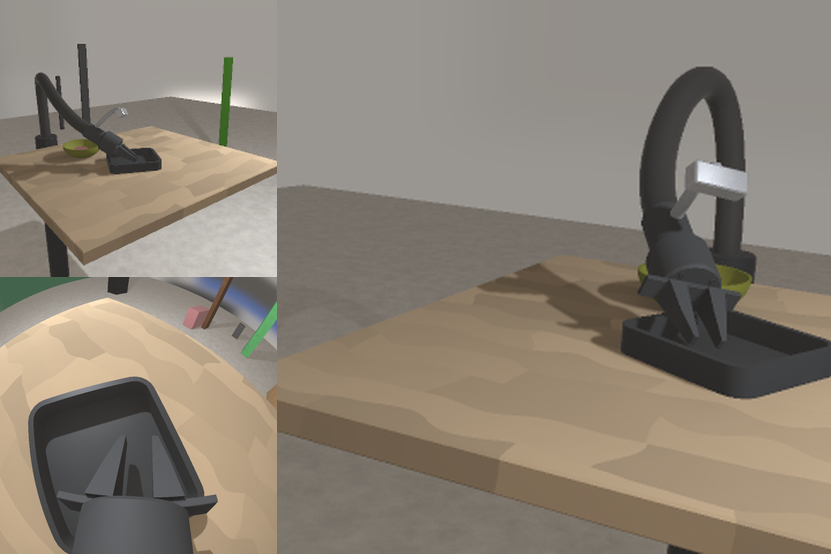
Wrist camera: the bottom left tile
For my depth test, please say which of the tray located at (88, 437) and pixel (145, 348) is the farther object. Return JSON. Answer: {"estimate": "pixel (145, 348)"}
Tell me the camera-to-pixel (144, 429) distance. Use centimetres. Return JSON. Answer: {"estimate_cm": 17.0}
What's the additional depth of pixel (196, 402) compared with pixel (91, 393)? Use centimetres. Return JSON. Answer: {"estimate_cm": 4.3}
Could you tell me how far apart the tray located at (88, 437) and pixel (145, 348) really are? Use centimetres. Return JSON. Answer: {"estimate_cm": 18.1}
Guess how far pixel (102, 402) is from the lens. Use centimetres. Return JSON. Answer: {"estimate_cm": 18.0}
